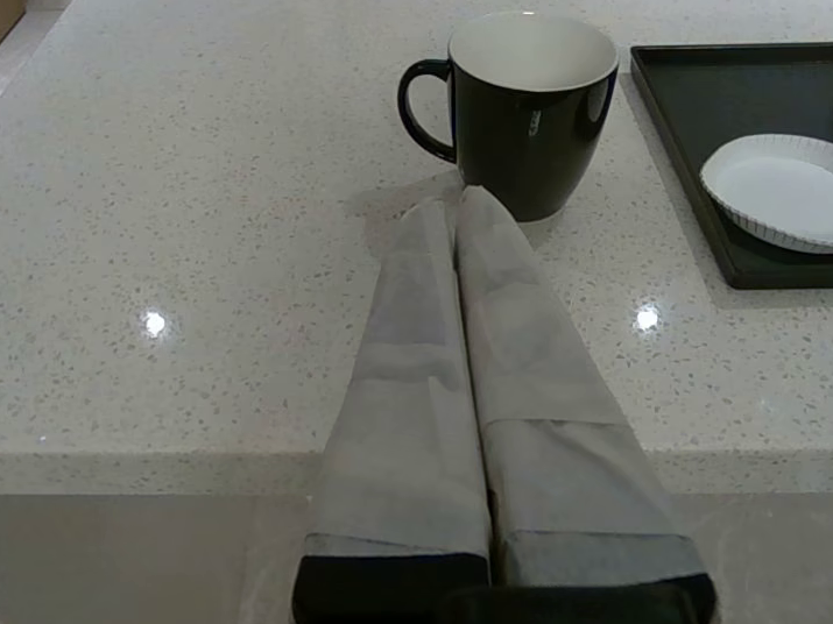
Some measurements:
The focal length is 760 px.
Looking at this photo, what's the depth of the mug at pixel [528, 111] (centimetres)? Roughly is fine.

About 38 centimetres.

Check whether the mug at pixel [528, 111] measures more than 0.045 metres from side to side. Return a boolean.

True

